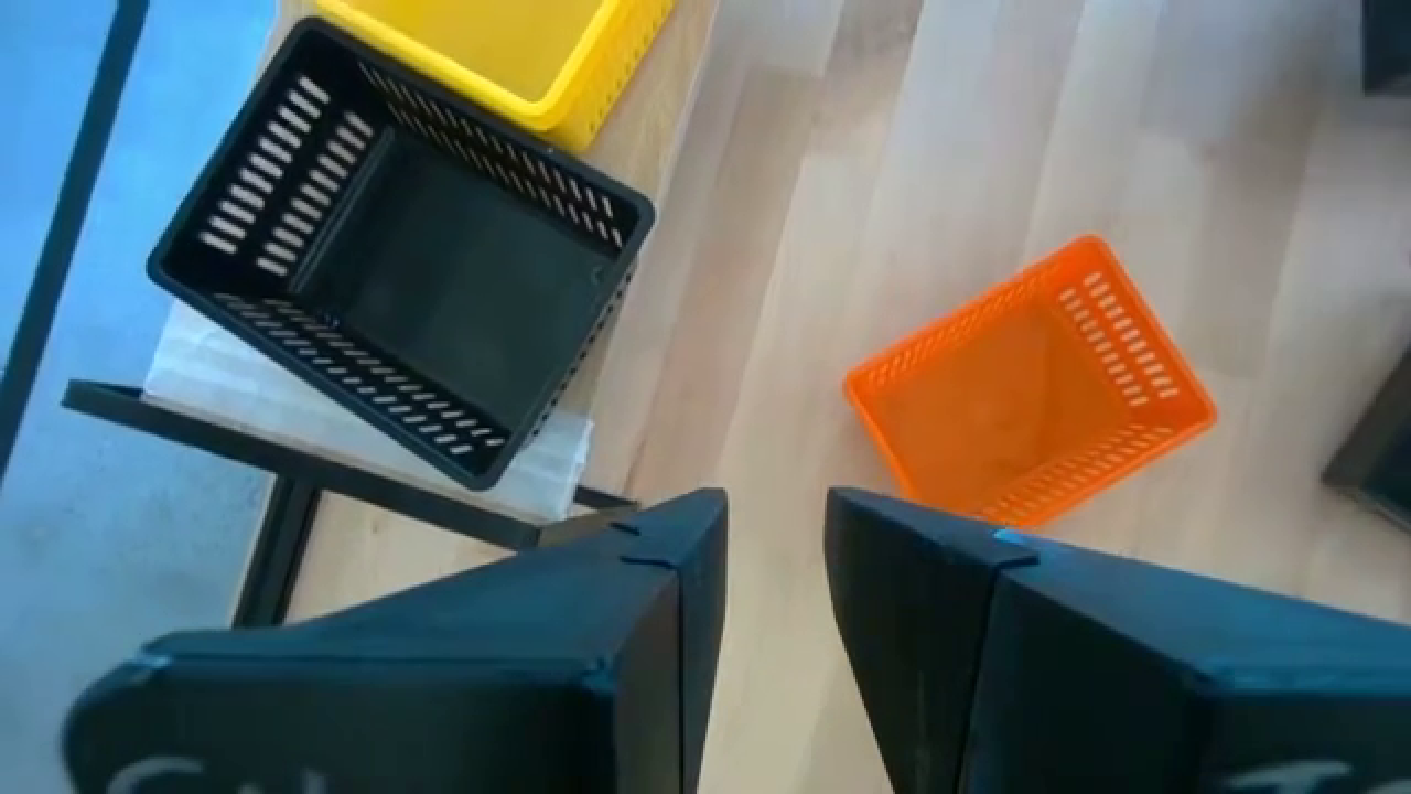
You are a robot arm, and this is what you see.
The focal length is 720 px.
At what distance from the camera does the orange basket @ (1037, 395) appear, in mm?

Looks like 412 millimeters.

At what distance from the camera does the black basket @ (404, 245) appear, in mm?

Looks like 307 millimeters.

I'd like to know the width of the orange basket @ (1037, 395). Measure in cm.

roughly 15.3 centimeters

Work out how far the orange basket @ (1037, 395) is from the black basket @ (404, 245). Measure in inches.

About 13.5 inches apart.

